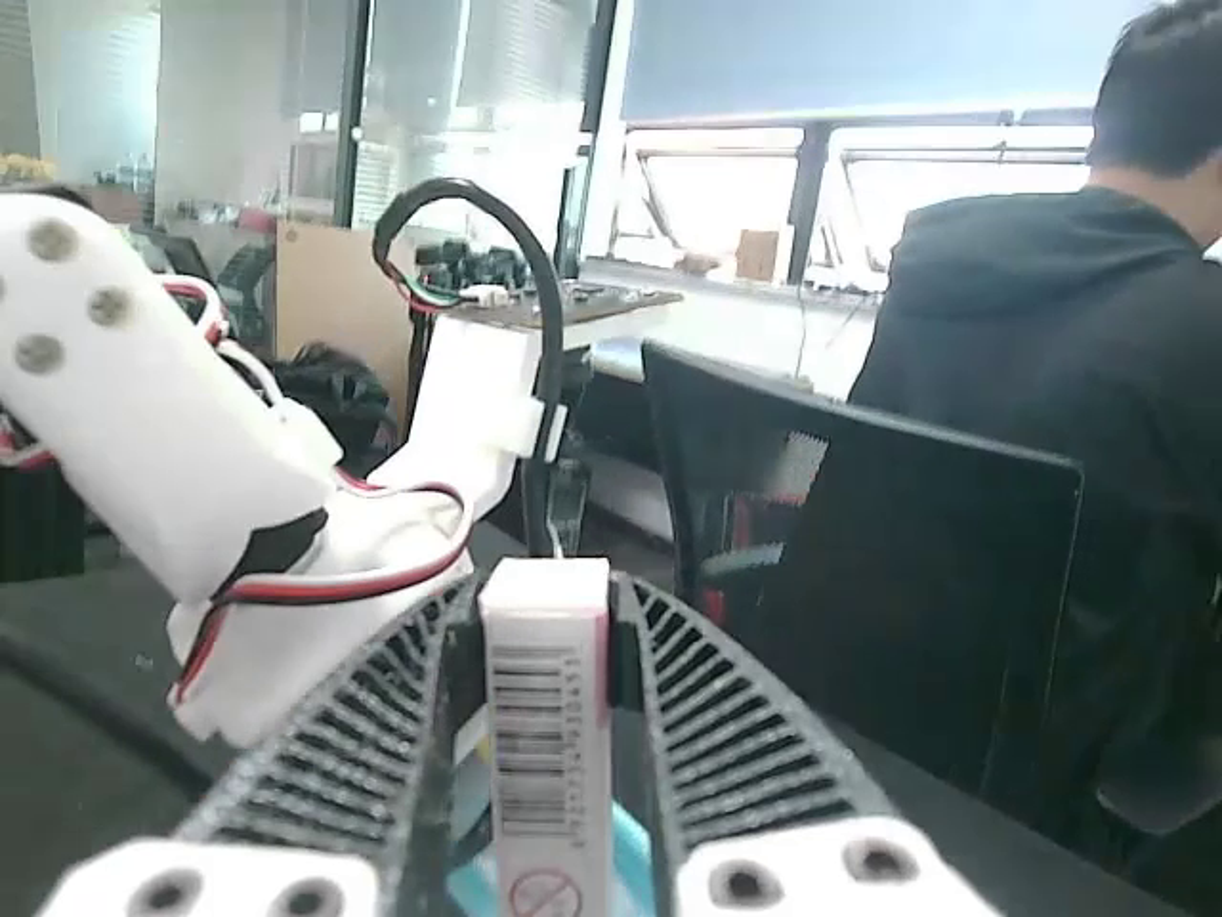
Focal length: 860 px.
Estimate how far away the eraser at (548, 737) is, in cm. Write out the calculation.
Physical size ≈ 1.8 cm
Opposite edges: (493, 738), (609, 736)
Apparent size = √((609 − 493)² + (738 − 736)²) = 116 px
Distance = focal length × physical size ÷ apparent size = 860 × 1.8 ÷ 116 = 13.3 cm
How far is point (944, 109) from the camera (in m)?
2.30
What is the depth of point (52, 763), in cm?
39.5
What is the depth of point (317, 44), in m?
2.90
